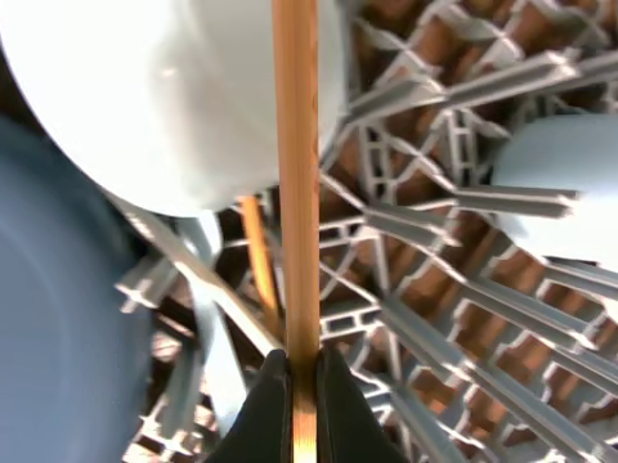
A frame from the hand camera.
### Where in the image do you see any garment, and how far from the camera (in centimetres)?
not in frame

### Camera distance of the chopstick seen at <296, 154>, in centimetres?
7.7

